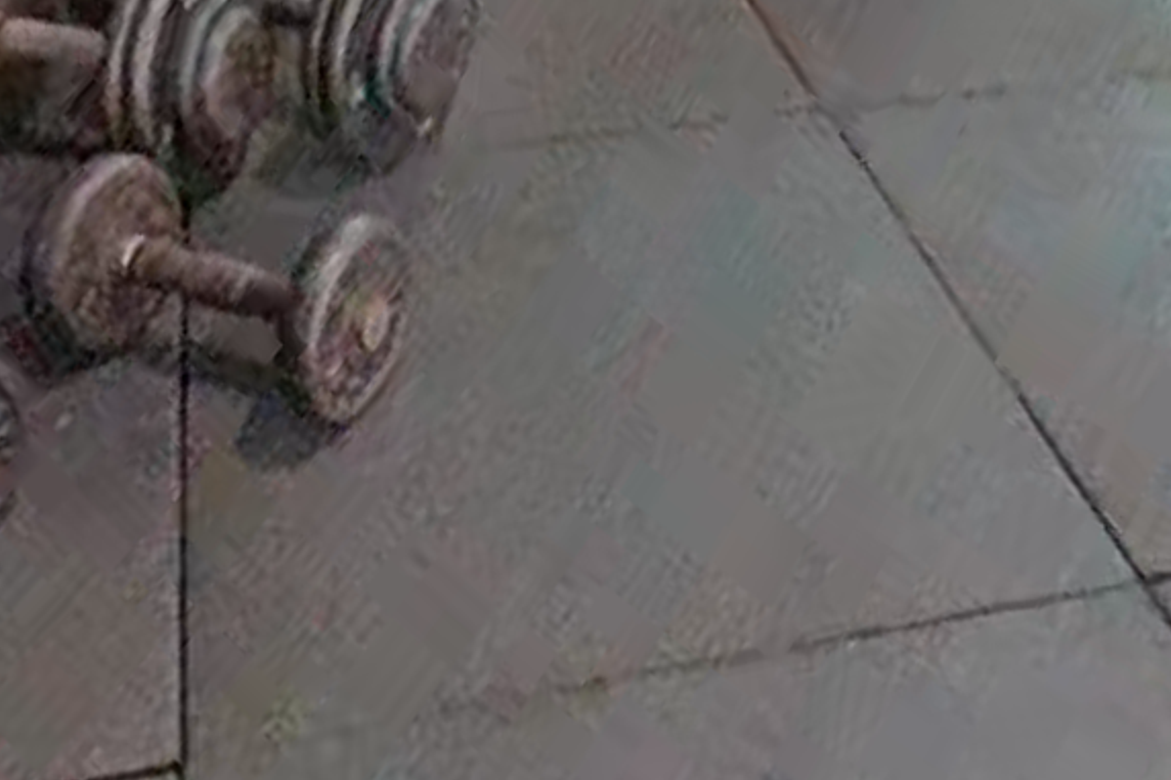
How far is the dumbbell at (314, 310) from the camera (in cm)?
85.3
